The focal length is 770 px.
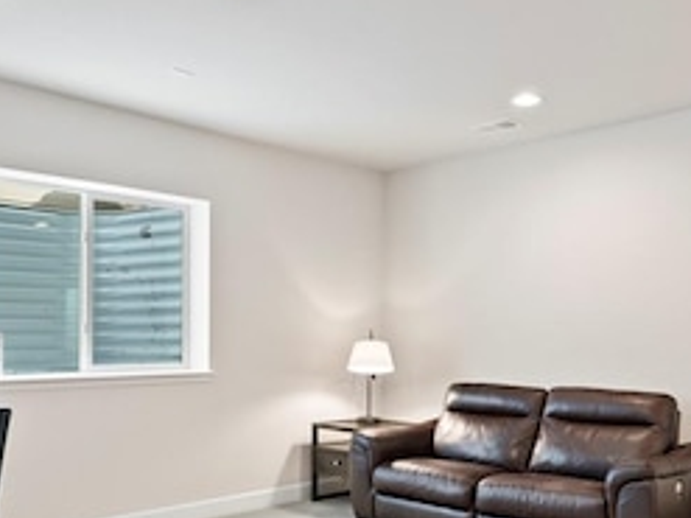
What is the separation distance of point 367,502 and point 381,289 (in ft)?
6.73

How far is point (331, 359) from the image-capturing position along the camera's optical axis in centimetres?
603

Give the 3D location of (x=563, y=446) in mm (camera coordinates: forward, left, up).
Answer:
(4637, -1356, -1169)

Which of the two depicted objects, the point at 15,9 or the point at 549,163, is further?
the point at 549,163

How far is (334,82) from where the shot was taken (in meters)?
4.33

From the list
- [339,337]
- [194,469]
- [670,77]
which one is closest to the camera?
[670,77]

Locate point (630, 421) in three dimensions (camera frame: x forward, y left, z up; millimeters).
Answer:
(4493, -1717, -982)

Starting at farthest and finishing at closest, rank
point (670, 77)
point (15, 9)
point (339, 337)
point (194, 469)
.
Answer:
1. point (339, 337)
2. point (194, 469)
3. point (670, 77)
4. point (15, 9)

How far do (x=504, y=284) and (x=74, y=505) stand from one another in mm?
3249

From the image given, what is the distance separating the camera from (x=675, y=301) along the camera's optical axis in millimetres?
4720

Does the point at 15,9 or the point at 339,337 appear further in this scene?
the point at 339,337

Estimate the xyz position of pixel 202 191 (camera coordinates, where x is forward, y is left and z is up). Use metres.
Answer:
(5.33, 0.95, 0.43)

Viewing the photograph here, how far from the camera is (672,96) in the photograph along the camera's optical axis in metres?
4.54

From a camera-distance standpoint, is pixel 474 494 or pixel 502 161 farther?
pixel 502 161

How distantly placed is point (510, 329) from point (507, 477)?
4.77ft

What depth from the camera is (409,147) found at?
577cm

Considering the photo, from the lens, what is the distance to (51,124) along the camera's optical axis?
4642 mm

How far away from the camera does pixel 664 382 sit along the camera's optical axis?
472 cm

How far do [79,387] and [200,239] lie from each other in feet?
4.33

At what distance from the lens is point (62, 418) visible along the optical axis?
447 cm

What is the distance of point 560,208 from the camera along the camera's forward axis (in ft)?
17.6

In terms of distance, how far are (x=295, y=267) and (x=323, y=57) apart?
2.19 meters

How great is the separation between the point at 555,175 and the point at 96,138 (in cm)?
302
